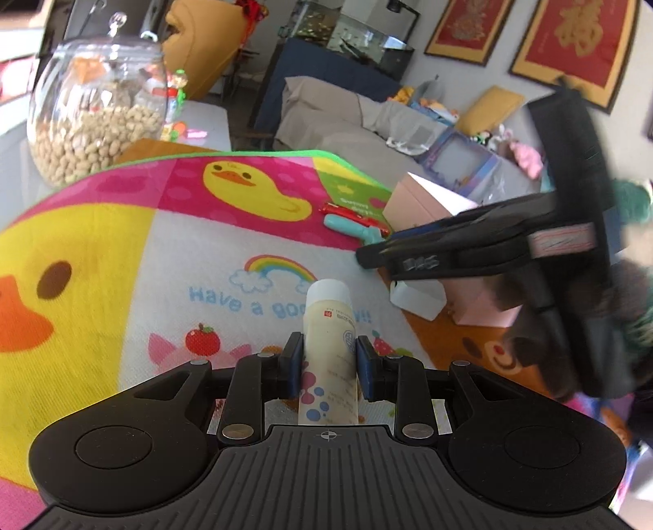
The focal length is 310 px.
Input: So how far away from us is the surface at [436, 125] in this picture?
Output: Depth: 152 centimeters.
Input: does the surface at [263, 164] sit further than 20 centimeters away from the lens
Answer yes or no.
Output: Yes
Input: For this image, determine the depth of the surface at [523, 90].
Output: Approximately 120 centimeters.
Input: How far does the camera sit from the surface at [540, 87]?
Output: I'd estimate 110 centimeters.
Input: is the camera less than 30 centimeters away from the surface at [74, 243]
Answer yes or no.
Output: Yes
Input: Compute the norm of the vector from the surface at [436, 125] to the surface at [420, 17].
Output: approx 149 centimeters
